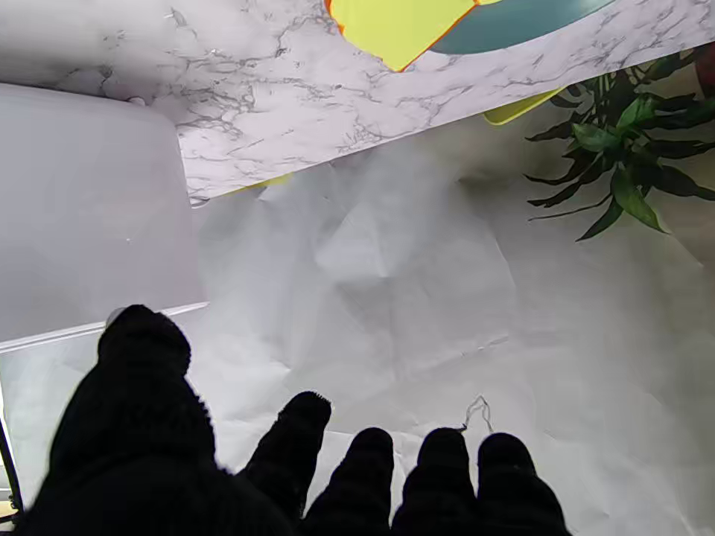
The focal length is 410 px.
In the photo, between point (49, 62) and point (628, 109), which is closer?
point (49, 62)

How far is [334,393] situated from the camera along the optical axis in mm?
874

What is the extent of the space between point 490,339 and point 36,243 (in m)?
0.703

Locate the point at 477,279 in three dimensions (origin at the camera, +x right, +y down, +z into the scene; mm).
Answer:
(227, 23, 797)

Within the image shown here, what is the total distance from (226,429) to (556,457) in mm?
679

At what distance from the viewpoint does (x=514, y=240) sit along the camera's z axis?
784 mm

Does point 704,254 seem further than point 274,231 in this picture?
No

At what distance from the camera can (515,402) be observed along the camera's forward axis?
2.376 feet

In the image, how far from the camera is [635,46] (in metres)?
0.453

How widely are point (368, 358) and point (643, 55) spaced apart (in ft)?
2.109

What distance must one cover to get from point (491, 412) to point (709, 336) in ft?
1.192

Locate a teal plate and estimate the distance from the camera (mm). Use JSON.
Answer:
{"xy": [520, 22], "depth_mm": 308}

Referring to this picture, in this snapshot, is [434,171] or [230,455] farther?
[230,455]

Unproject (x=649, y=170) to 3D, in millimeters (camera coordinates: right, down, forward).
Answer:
(500, -166, 736)

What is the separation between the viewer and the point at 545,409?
708mm

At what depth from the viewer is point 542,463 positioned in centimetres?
69.5

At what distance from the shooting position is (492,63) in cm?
41.0

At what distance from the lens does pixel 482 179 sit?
0.832 metres
